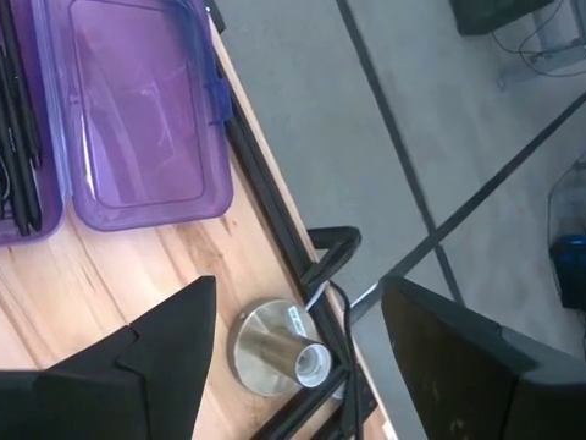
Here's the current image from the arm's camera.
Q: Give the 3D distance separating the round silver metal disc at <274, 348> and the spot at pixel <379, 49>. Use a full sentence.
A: The vector from the round silver metal disc at <274, 348> to the spot at pixel <379, 49> has a length of 184.9 cm.
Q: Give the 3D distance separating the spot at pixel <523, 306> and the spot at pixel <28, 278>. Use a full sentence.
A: The vector from the spot at pixel <523, 306> to the spot at pixel <28, 278> has a length of 275.0 cm.
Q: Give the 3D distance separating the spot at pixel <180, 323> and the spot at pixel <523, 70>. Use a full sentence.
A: The vector from the spot at pixel <180, 323> to the spot at pixel <523, 70> has a length of 320.0 cm.
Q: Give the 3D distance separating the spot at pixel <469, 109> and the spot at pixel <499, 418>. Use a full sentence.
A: The vector from the spot at pixel <469, 109> to the spot at pixel <499, 418> has a length of 256.2 cm.
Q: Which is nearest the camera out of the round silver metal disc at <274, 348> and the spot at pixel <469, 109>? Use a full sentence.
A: Looking at the round silver metal disc at <274, 348> and the spot at pixel <469, 109>, what sits nearer the lens is the round silver metal disc at <274, 348>.
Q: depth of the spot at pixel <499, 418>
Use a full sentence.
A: From where the picture was taken, the spot at pixel <499, 418> is about 6.5 cm away.
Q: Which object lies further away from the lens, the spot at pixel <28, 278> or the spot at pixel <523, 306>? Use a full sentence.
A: Of the spot at pixel <28, 278> and the spot at pixel <523, 306>, the one farther from the camera is the spot at pixel <523, 306>.
